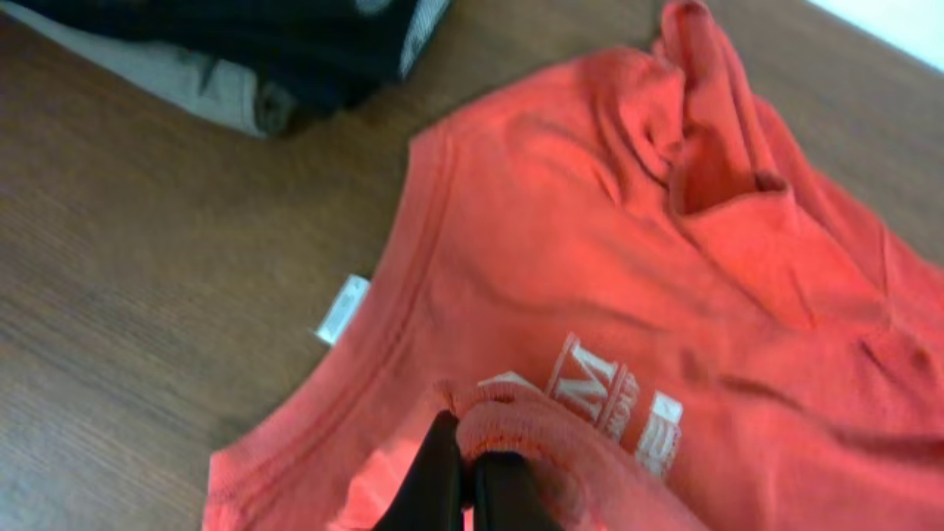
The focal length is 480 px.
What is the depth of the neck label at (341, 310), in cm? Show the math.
Actual span ≈ 3.6 cm
Edge pixels: (324, 341), (362, 276)
Span in the image = √((362 − 324)² + (341 − 276)²) = 75 px
Distance from the camera = focal length × actual span ÷ span in the image = 480 × 3.6 ÷ 75 = 23.0 cm
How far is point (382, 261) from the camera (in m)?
0.239
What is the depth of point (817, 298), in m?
0.244
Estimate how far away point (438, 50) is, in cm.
27.9
